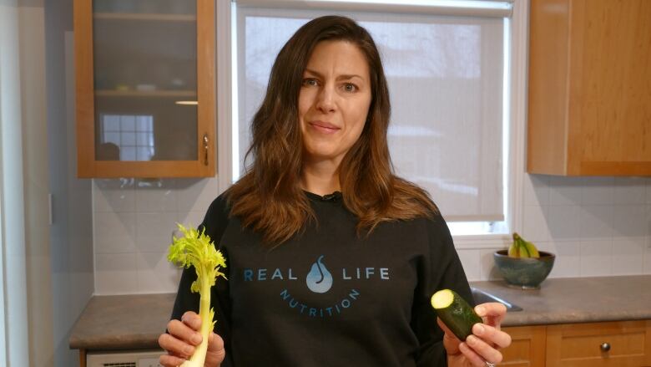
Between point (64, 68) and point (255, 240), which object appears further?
point (64, 68)

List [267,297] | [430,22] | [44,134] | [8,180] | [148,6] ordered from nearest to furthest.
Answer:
[267,297]
[8,180]
[44,134]
[148,6]
[430,22]

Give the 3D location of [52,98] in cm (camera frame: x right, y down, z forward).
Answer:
(-94, -29, 194)

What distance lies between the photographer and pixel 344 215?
1.34 metres

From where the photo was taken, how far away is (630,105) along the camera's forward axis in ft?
7.79

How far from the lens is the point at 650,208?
9.19 ft

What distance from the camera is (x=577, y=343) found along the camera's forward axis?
2092mm

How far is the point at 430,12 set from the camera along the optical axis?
8.37 ft

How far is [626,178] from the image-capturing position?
9.04ft

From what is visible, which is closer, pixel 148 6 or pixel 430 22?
pixel 148 6

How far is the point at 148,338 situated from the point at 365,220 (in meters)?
0.97

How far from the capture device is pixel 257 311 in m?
1.23

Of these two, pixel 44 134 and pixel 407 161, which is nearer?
pixel 44 134

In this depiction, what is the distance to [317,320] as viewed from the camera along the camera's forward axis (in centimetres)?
122

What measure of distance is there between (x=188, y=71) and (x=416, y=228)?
1.23m

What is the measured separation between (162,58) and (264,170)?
102 centimetres

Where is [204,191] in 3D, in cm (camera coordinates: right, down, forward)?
(-52, 3, 243)

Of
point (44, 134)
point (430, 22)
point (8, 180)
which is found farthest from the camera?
point (430, 22)

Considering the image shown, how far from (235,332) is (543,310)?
1313 millimetres

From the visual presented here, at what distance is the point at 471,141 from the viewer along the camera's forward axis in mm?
2637

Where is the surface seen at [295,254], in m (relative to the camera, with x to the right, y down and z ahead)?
(-0.07, 0.16, 1.26)

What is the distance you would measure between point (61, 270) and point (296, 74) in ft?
3.87

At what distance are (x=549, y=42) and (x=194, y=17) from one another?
1.53 m
